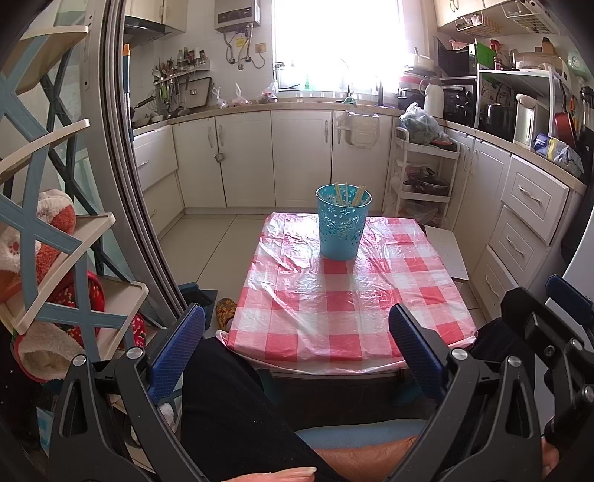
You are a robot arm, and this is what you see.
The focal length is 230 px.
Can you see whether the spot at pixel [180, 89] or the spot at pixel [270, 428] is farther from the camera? the spot at pixel [180, 89]
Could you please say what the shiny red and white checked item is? A plastic-looking tablecloth
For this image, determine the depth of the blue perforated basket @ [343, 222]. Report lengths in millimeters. 488 millimetres
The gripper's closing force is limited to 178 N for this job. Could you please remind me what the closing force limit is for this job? The closing force is limited to 178 N.
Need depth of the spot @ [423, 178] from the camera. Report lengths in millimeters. 1159 millimetres
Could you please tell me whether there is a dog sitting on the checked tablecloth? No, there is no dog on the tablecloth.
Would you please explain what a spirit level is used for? A spirit level is used to check whether a surface is truly horizontal or vertical.
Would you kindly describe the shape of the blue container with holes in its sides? It is round and roughly cylindrical, narrowing a little towards the bottom.
